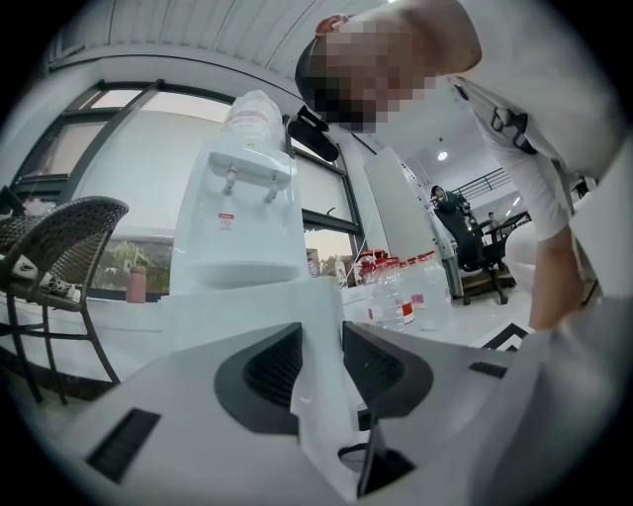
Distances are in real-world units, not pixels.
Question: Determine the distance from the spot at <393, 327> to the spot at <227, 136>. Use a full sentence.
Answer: The real-world distance between the spot at <393, 327> and the spot at <227, 136> is approximately 103.7 cm.

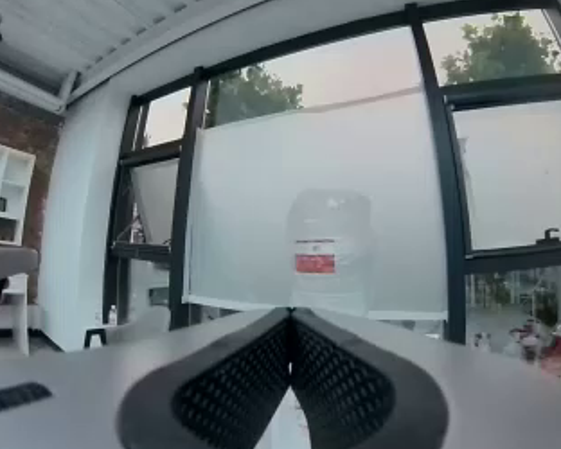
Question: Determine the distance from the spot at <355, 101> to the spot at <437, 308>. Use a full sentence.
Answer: The real-world distance between the spot at <355, 101> and the spot at <437, 308> is approximately 119.1 cm.

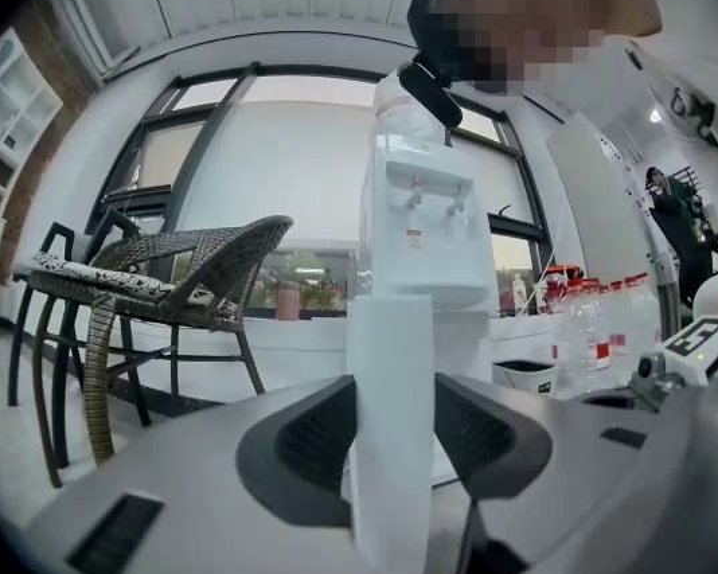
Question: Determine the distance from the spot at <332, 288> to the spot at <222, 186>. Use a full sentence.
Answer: The real-world distance between the spot at <332, 288> and the spot at <222, 186> is approximately 93.9 cm.

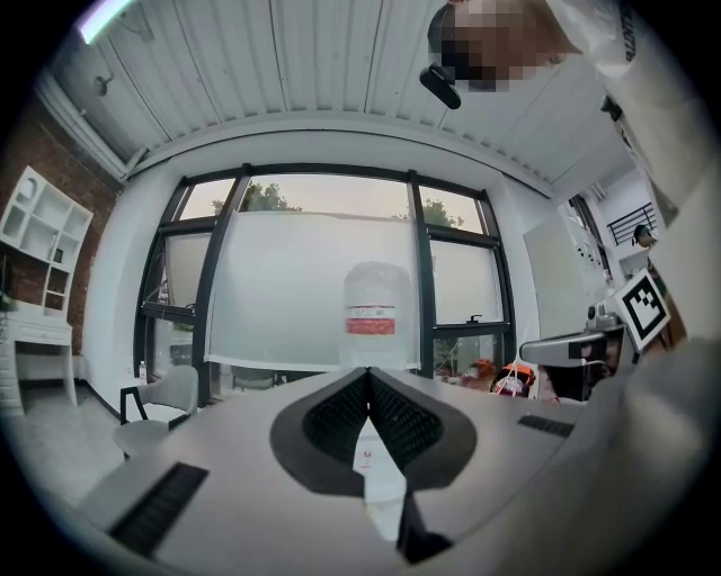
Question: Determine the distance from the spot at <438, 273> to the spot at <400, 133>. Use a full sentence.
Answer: The real-world distance between the spot at <438, 273> and the spot at <400, 133> is approximately 127.7 cm.

